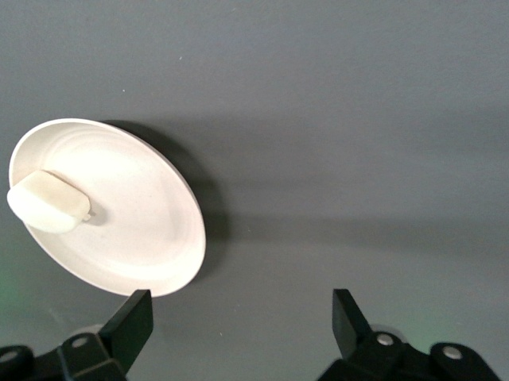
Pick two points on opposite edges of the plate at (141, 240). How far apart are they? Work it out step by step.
True size ≈ 19.6 cm
Edge pixels: (18, 142), (197, 272)
Size in the image = sqrt((197 - 18)^2 + (272 - 142)^2) = 221 px
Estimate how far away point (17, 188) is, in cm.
27.7
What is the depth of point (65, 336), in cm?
45.4
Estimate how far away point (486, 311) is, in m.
0.29
